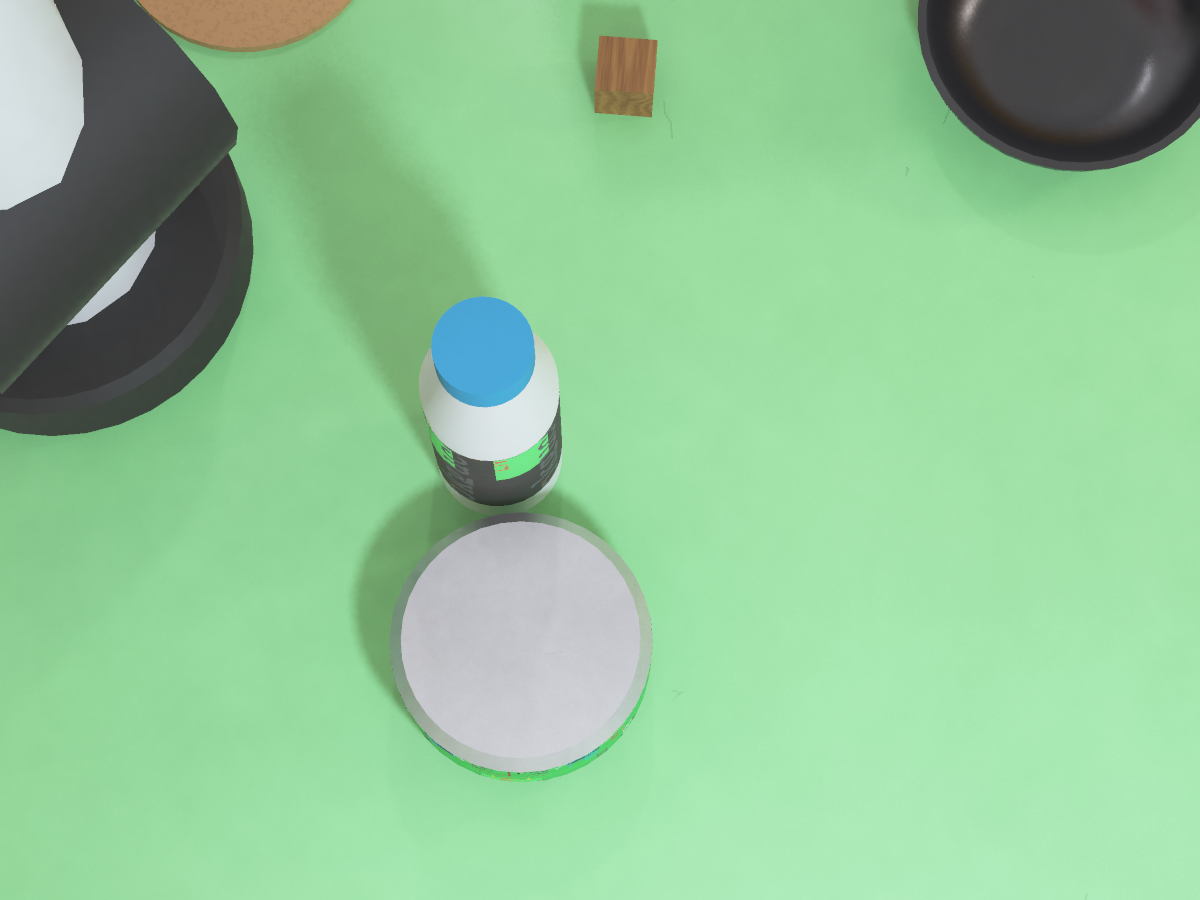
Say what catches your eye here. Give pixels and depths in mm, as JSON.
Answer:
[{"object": "can", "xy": [521, 646], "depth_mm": 729}]

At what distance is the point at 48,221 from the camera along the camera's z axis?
673 mm

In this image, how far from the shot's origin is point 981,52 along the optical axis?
2.678ft

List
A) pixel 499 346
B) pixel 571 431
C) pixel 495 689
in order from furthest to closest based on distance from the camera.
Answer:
1. pixel 571 431
2. pixel 495 689
3. pixel 499 346

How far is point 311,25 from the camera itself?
0.818 metres

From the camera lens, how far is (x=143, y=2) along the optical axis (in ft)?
2.693

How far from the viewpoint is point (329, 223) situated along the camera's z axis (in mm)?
803

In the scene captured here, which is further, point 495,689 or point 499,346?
point 495,689

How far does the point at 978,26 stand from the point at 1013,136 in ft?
0.150

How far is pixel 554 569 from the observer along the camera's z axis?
73.5cm

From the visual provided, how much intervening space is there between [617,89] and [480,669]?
8.35 inches

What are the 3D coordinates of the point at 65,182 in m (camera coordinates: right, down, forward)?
(-0.158, -0.079, 0.672)

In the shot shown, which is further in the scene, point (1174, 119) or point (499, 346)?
point (1174, 119)

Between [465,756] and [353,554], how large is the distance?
89mm

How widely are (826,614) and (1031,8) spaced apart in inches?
9.26

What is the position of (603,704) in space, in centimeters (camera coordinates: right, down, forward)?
(0.1, 8.1, 72.4)

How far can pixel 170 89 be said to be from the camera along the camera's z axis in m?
0.683

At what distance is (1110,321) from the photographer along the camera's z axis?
79.5 centimetres
